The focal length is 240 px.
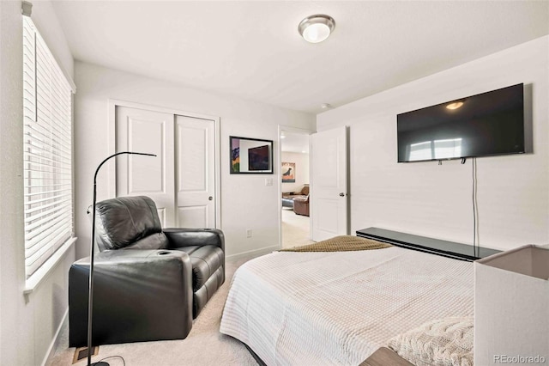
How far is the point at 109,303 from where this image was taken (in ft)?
5.32

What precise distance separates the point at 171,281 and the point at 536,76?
345cm

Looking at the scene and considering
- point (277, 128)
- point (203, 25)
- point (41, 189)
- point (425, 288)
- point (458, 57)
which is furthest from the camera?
point (277, 128)

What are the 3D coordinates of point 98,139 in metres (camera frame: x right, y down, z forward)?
(-1.86, -0.46, 2.54)

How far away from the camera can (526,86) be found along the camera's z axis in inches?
85.0

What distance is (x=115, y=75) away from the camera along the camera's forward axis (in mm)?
2641

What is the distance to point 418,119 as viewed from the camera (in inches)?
111

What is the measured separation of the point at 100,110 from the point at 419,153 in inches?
141

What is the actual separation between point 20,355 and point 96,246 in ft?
4.67

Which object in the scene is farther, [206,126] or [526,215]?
[206,126]

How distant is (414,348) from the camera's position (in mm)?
710

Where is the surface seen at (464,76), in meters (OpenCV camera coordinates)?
(2.01, -1.13, 2.54)

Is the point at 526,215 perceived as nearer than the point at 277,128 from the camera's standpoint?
Yes

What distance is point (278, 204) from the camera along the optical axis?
12.9 ft

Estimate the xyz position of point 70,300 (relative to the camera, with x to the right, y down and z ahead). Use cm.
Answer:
(-136, 78, 161)

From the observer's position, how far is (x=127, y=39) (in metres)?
2.08

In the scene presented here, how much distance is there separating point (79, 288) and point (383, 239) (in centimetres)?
289

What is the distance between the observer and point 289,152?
401 inches

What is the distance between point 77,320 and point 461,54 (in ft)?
12.9

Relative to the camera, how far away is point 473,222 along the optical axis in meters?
2.48

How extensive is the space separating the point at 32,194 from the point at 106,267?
0.64 m

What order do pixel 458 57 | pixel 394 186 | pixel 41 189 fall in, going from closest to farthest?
1. pixel 41 189
2. pixel 458 57
3. pixel 394 186
